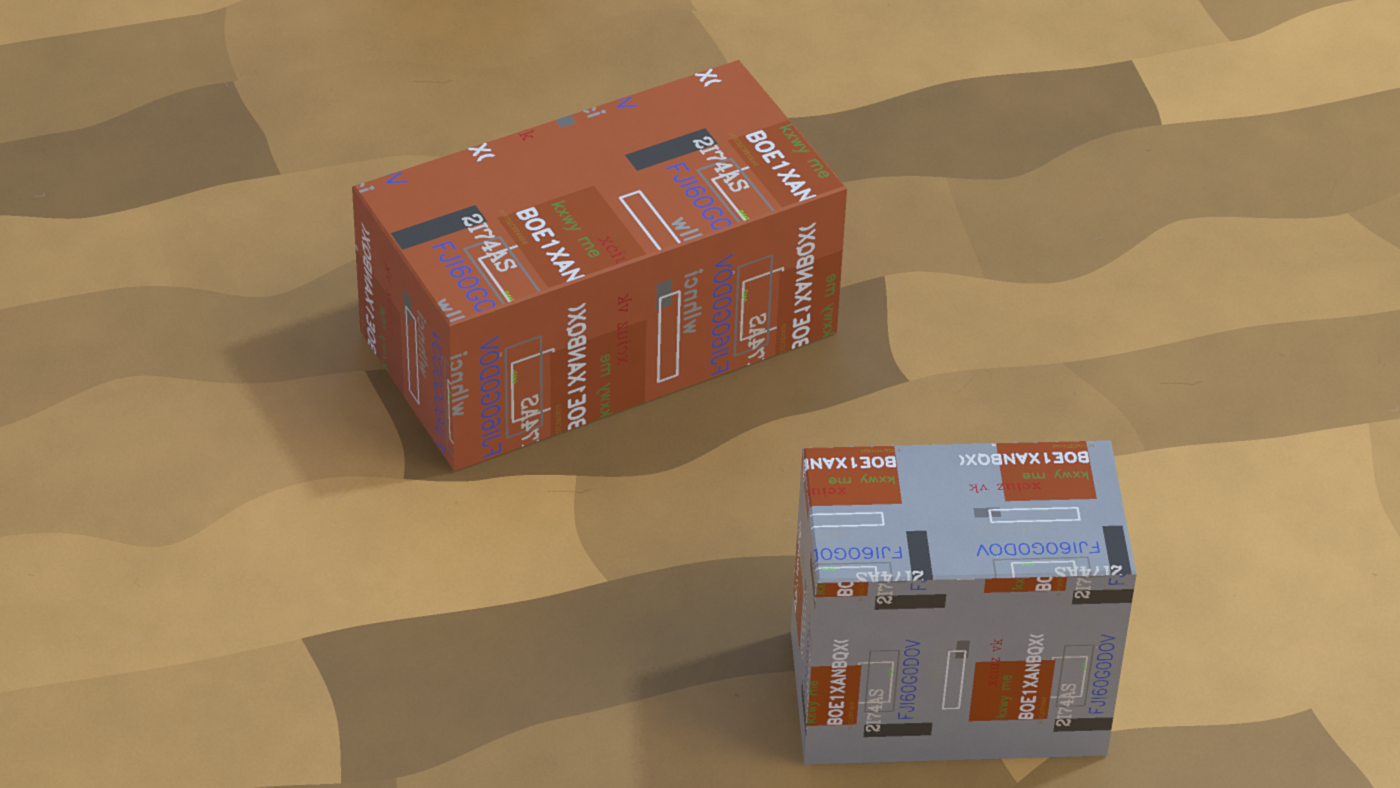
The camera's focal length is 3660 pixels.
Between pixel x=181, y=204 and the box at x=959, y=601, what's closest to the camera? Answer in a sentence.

Comparing how far pixel x=181, y=204 and the box at x=959, y=601 are from the camera, the nearer is the box at x=959, y=601.

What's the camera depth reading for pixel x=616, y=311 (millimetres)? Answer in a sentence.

From where the picture was taken, pixel x=616, y=311 is about 1128 mm away.

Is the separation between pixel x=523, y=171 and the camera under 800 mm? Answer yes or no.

no

